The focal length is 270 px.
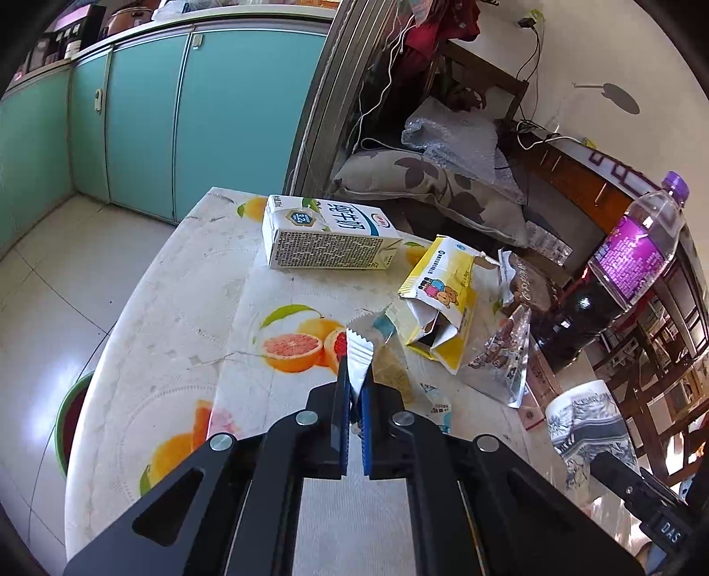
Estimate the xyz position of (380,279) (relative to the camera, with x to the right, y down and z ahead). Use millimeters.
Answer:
(23, -17, 242)

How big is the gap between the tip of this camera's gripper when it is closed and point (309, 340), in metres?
0.054

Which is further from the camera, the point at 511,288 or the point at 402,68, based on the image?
the point at 402,68

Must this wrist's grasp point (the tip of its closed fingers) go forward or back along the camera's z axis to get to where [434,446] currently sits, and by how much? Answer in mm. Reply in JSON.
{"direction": "back", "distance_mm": 66}

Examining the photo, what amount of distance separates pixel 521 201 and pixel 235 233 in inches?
25.88

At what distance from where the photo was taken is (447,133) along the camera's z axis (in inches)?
20.37

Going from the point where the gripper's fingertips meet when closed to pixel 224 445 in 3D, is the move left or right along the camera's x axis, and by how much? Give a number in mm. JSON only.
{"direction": "left", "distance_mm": 37}

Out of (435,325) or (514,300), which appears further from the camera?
(514,300)

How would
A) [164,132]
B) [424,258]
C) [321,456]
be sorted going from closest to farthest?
[321,456]
[424,258]
[164,132]

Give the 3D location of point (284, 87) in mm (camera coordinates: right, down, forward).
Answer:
(-165, -492, 482)

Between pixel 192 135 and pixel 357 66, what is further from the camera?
pixel 192 135

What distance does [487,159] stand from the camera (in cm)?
56.9

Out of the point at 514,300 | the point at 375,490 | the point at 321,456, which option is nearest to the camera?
the point at 321,456

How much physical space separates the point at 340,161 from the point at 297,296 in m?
0.490

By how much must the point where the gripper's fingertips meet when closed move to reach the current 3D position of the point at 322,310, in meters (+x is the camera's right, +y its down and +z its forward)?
(-0.023, -0.026, 0.065)

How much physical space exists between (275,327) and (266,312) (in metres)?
0.014

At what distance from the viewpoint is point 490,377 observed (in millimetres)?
177

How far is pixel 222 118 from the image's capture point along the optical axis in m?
0.541

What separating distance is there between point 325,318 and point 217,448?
134 millimetres

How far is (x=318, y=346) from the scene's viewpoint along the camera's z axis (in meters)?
0.173

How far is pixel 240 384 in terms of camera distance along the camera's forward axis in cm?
13.8

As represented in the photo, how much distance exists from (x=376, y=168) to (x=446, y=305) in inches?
19.41

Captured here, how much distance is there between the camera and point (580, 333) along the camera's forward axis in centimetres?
19.1

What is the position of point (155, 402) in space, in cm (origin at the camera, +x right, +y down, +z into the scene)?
(-10.7, 5.6, 11.0)

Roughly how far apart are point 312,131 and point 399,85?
613mm

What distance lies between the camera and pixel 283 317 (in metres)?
0.180

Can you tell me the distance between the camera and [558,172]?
1.625 ft
